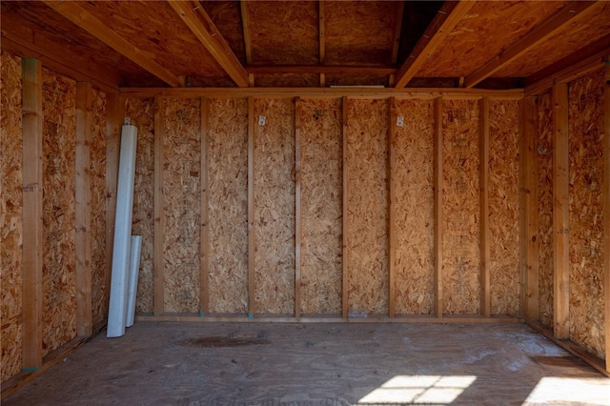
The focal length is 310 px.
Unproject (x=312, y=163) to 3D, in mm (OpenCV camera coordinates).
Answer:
(92, -510, 4027)

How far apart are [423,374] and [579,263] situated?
211 centimetres

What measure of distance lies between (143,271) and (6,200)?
5.70 ft

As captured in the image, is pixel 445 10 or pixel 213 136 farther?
pixel 213 136

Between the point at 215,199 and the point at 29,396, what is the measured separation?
2443mm

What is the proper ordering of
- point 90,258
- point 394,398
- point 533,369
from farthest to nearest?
point 90,258
point 533,369
point 394,398

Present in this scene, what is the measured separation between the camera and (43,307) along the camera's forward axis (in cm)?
301

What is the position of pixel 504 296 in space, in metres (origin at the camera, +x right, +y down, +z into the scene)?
(2.57, 1.21, 4.02)

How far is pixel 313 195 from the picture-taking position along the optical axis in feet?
13.2

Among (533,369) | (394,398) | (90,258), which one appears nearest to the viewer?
(394,398)

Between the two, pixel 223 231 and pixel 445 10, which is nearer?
pixel 445 10

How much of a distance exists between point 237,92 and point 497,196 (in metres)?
3.56

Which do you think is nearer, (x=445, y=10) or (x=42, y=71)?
(x=445, y=10)

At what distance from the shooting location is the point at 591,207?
3178mm

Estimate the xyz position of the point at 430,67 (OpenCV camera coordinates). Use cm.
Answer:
(143, -155, 356)

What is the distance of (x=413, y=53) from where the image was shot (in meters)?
3.19

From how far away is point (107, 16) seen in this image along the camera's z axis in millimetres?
2564

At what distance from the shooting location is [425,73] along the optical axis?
376 centimetres

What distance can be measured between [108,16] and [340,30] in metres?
2.48

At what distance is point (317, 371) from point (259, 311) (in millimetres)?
1405

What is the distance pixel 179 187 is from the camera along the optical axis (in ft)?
13.2

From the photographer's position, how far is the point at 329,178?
404cm

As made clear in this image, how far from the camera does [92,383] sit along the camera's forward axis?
104 inches
